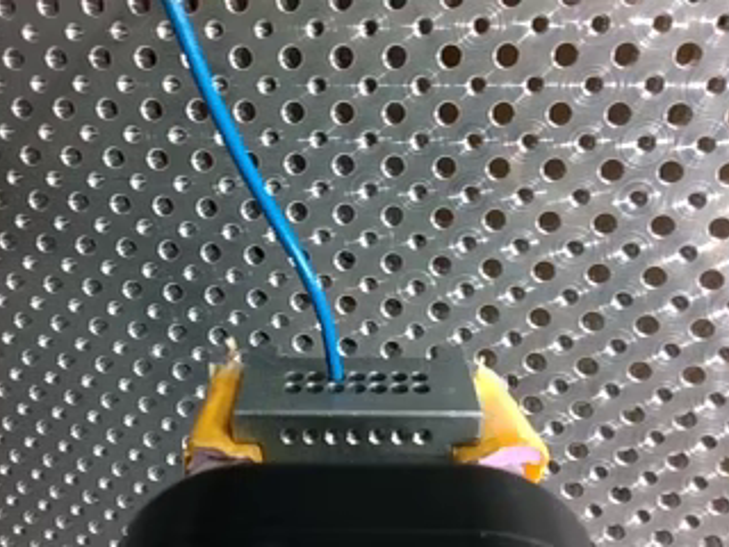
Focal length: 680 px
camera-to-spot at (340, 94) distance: 265 millimetres
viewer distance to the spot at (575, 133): 254 millimetres
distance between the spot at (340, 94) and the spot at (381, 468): 204 millimetres
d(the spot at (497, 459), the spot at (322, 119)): 184 millimetres
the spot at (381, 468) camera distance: 84 millimetres
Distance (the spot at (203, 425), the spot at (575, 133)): 187 millimetres
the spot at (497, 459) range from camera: 114 millimetres
